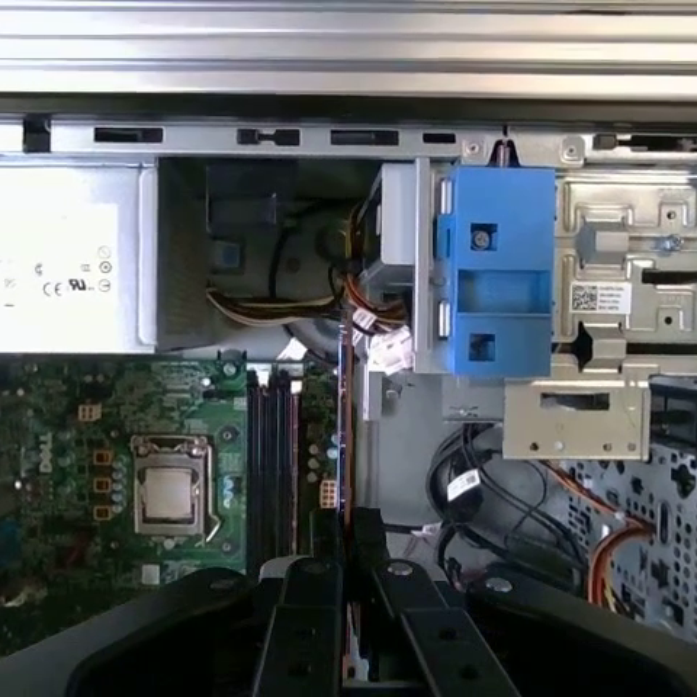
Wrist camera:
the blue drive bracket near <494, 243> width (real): 4.2 centimeters
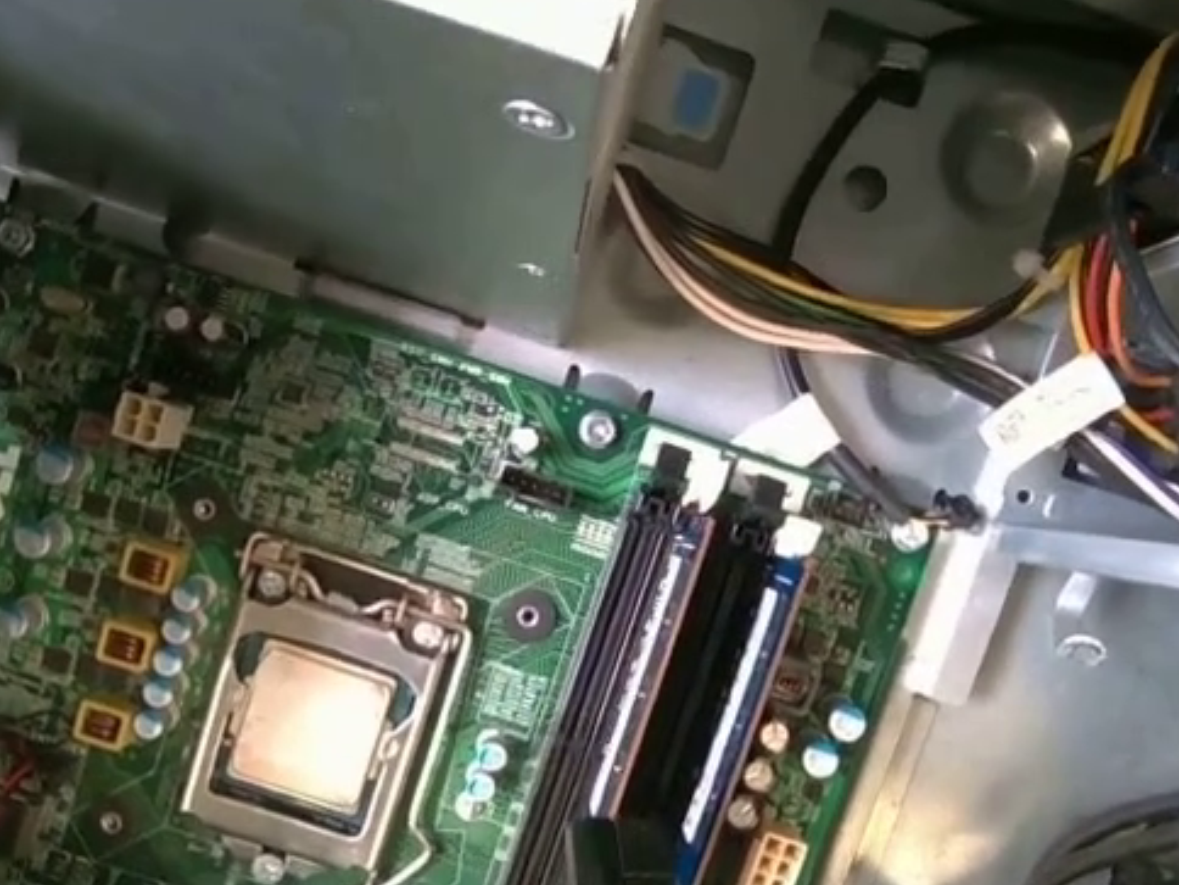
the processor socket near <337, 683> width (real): 5.0 centimeters
